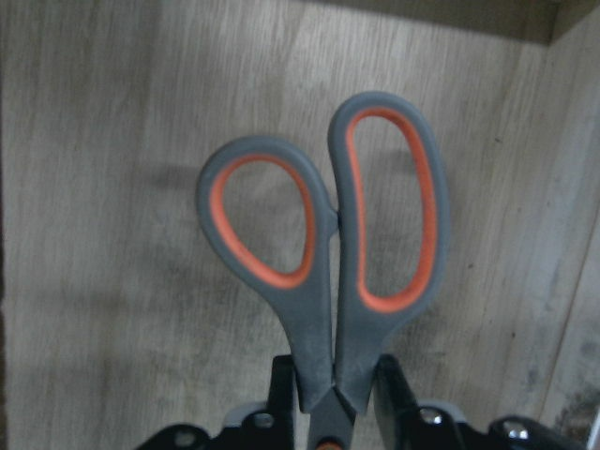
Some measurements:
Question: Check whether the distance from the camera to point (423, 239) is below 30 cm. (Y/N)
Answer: Y

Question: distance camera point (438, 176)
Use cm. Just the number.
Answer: 14.4

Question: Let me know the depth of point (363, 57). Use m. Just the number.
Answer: 0.167

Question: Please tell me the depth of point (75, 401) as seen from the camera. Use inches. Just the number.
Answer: 7.3

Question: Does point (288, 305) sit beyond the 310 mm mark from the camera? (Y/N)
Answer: N

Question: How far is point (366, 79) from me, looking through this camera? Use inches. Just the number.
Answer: 6.6

